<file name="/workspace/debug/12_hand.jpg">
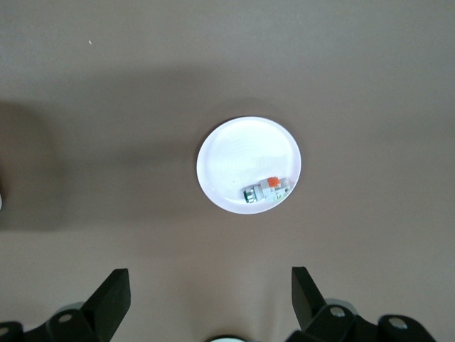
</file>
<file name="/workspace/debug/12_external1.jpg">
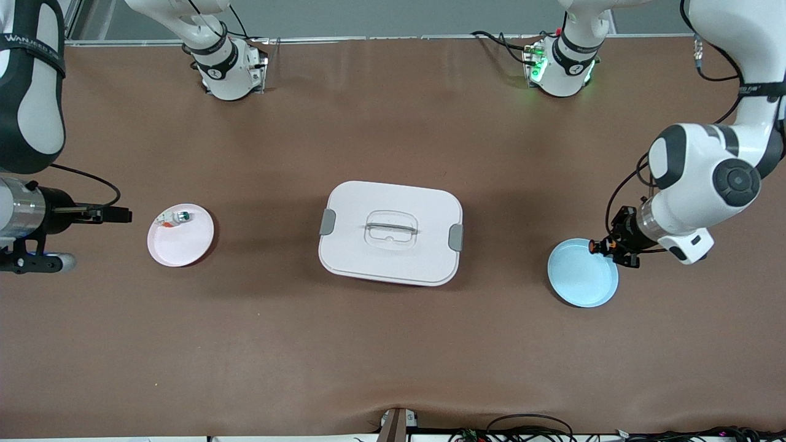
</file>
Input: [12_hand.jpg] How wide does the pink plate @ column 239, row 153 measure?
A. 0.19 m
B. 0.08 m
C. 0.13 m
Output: A
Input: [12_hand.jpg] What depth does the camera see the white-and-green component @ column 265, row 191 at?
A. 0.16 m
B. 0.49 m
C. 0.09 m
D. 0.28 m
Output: B
